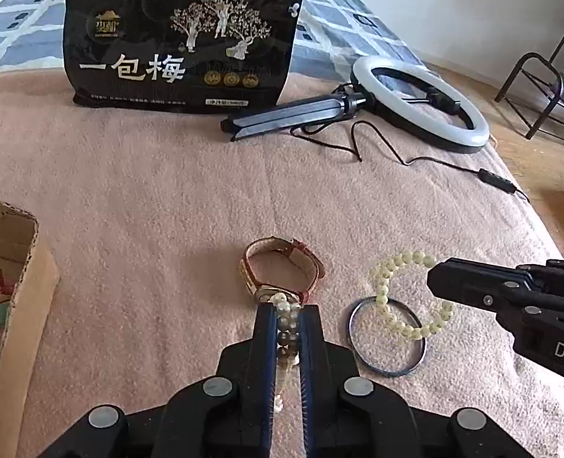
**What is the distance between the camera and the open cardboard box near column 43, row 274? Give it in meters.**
0.196 meters

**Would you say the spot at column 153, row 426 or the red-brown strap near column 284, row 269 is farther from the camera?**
the red-brown strap near column 284, row 269

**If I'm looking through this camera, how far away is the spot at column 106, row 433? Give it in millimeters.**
62 millimeters

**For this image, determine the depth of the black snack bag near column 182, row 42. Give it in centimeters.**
32.1 centimeters

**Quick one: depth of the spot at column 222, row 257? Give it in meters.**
0.283 meters

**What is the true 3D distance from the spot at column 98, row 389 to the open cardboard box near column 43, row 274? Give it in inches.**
3.2 inches

